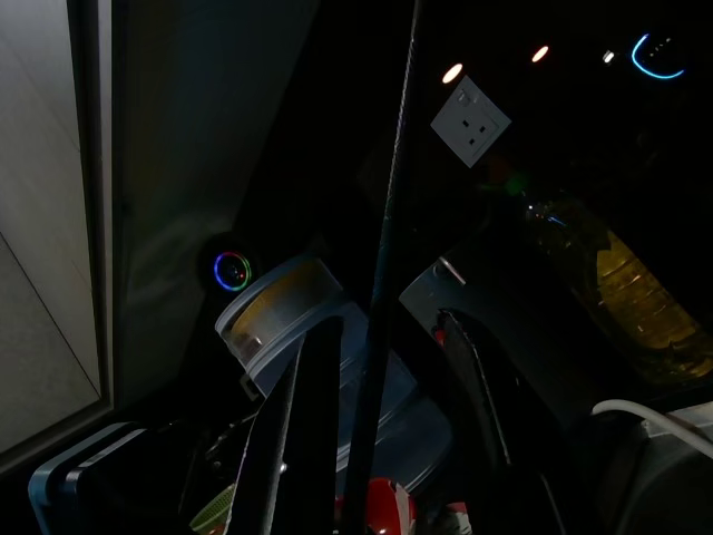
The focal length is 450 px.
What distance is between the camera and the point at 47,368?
3.937 feet

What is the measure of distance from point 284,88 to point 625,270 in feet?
1.676

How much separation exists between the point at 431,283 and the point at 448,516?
0.813 feet

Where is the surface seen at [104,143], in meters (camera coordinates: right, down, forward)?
(-0.301, -0.140, 0.535)

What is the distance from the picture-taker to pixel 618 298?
17.59 inches

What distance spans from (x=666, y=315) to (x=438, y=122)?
332mm

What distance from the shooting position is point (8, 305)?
1094mm

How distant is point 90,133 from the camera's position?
1.804 feet

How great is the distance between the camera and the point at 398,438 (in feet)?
2.120

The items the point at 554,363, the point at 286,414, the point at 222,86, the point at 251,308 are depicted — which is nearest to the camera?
the point at 286,414

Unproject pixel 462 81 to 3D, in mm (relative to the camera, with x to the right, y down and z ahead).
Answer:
(128, -210, 527)

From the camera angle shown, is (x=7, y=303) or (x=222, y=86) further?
(x=7, y=303)

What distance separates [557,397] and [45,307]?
1.246 meters

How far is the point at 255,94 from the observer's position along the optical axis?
635 millimetres

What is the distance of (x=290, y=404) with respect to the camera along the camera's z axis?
0.250ft

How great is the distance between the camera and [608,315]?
0.463 m

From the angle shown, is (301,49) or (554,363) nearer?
(554,363)

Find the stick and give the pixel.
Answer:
(383, 255)
